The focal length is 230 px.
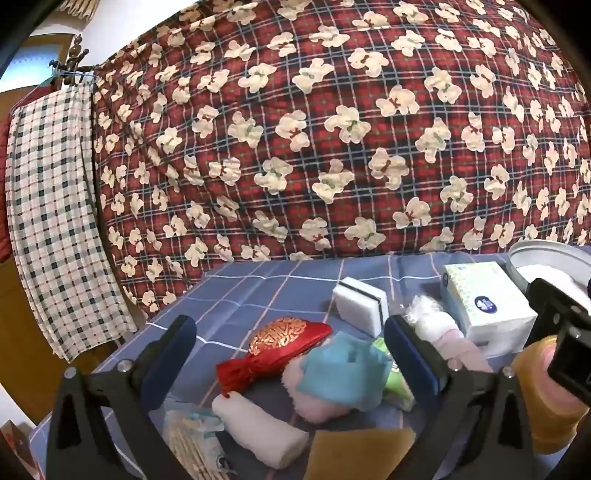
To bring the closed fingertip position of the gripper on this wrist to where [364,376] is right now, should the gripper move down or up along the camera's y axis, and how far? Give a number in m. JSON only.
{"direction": "down", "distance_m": 0.046}

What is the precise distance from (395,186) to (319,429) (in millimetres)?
375

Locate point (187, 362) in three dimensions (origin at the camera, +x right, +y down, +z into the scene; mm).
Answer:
(-122, 132, 228)

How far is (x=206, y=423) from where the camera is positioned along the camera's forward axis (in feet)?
0.410

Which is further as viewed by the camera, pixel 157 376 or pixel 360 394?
pixel 360 394

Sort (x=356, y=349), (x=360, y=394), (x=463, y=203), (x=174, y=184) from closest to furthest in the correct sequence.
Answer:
(x=360, y=394)
(x=356, y=349)
(x=463, y=203)
(x=174, y=184)

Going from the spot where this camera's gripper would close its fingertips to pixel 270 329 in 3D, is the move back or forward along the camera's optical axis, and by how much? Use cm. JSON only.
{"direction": "forward", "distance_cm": 9.5}

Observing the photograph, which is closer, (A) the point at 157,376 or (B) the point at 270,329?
(A) the point at 157,376

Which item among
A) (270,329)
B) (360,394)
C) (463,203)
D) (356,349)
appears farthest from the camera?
(463,203)

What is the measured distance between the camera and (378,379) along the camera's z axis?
12.2cm

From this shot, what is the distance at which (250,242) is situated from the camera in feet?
1.682

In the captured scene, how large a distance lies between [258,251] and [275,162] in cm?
20.9

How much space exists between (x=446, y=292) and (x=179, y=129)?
588 mm

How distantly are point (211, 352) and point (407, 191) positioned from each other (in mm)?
397

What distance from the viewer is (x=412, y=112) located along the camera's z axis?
0.945 feet

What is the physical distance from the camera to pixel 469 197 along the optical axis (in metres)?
0.320

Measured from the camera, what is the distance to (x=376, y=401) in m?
0.117

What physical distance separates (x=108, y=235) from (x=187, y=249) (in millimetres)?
346

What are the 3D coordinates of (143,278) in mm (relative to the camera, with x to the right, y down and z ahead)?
(-485, 88, 637)

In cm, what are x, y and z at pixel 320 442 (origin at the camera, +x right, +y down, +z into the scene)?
(1.9, 11.5, 10.0)

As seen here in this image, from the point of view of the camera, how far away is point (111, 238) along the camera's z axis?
59.7 centimetres

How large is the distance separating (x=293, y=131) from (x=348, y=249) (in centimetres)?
24.8

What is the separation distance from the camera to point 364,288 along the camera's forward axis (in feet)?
0.754

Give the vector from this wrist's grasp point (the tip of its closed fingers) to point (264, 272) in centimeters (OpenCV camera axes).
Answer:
(-4.9, 0.5, 31.7)

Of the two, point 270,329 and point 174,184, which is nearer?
point 270,329

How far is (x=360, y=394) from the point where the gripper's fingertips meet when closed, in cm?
7.4

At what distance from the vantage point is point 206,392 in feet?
0.608
